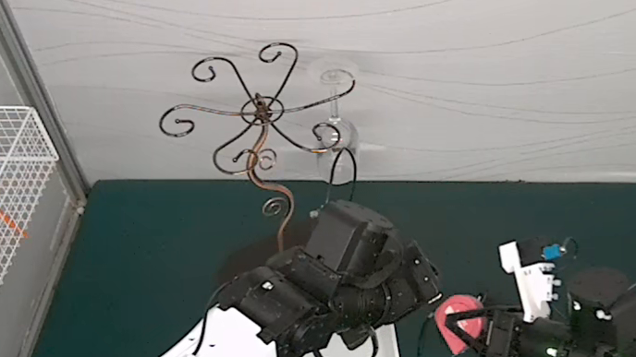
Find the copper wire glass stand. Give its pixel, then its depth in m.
(265, 114), 0.882 m
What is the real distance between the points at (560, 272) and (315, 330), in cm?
31.4
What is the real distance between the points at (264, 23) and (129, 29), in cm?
20.0
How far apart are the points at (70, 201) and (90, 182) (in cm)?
4.9
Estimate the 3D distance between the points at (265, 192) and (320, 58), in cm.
20.7
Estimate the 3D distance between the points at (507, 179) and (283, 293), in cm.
78.1
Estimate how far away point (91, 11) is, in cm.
98.9
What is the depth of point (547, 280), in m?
0.736
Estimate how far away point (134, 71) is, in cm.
105.7
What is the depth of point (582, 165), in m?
1.233
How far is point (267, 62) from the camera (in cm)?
92.8
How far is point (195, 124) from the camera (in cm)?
85.4
